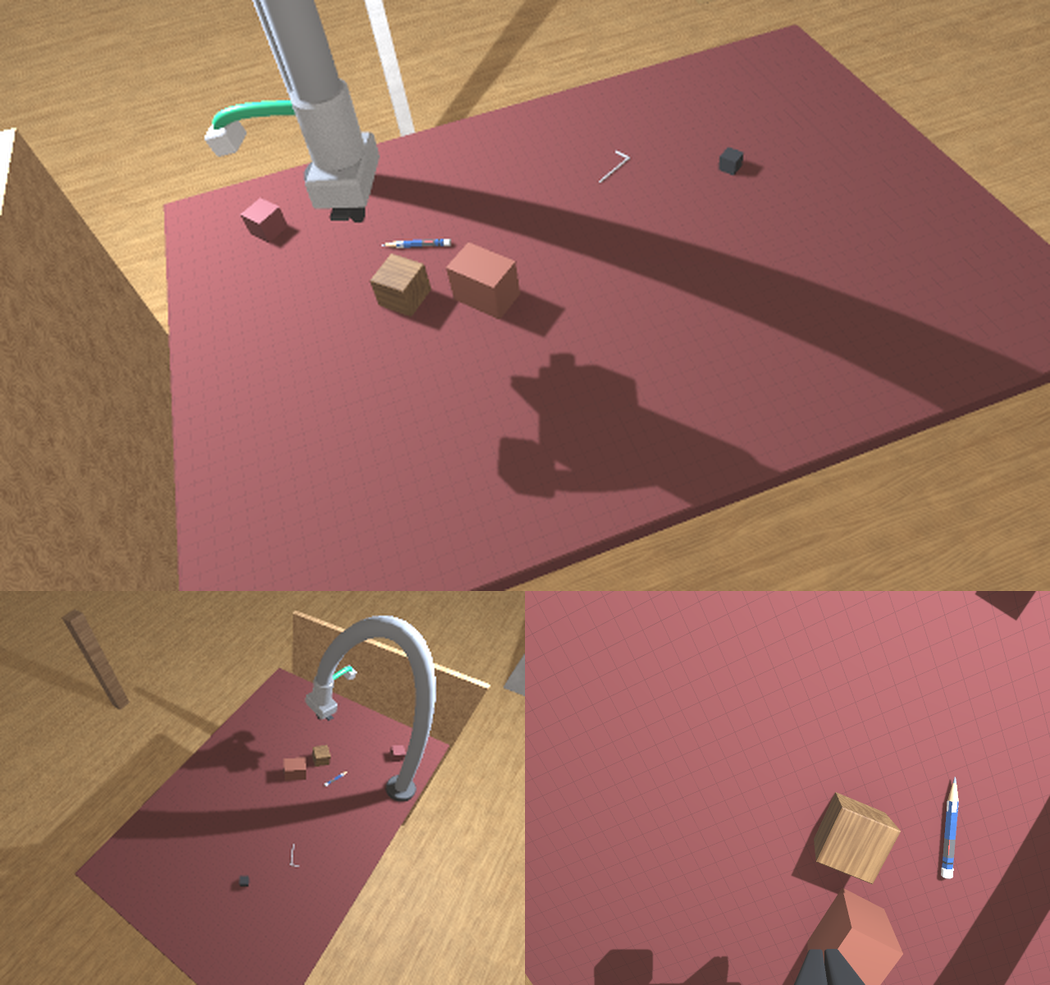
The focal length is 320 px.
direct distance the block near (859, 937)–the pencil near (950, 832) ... 122 mm
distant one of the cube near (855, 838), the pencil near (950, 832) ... the pencil
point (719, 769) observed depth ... 290 mm
